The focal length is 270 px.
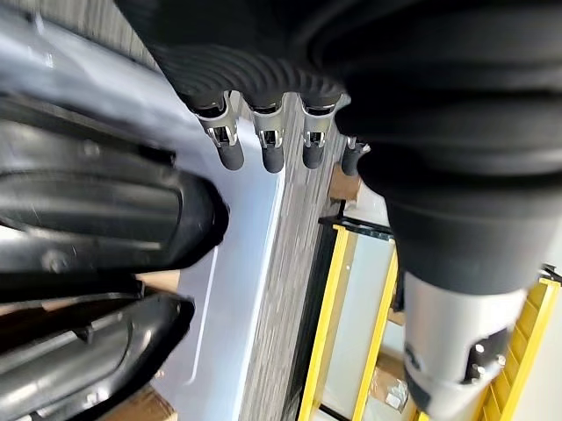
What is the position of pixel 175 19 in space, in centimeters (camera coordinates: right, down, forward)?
(-2.6, -4.8, 6.4)

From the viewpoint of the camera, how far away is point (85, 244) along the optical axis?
208 millimetres

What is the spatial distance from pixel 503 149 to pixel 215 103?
3.97 inches

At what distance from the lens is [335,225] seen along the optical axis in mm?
1302

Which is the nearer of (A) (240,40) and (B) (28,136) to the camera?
(A) (240,40)

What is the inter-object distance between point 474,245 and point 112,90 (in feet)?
0.612

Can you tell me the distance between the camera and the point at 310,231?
1261mm

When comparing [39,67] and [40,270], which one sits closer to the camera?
[39,67]

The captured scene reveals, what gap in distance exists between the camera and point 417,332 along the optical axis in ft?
0.221

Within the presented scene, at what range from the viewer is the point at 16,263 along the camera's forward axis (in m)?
0.177

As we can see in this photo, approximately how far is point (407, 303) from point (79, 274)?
0.776 feet

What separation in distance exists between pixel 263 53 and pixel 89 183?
7.17 inches

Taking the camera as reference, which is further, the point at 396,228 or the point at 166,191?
the point at 166,191

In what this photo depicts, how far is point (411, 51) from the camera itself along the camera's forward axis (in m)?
0.045

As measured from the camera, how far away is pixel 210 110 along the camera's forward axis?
0.395 feet

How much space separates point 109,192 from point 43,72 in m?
0.090

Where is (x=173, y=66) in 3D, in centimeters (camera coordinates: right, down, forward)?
(-3.5, -4.9, 8.4)

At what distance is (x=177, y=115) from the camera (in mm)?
184

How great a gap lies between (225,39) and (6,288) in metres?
0.209

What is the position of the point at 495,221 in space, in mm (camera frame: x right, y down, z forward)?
(36, -1, 48)

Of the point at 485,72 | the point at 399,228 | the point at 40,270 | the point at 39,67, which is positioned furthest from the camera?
the point at 40,270

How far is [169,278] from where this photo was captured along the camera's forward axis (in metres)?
0.292

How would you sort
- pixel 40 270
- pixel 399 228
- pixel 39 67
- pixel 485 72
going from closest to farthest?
1. pixel 485 72
2. pixel 399 228
3. pixel 39 67
4. pixel 40 270
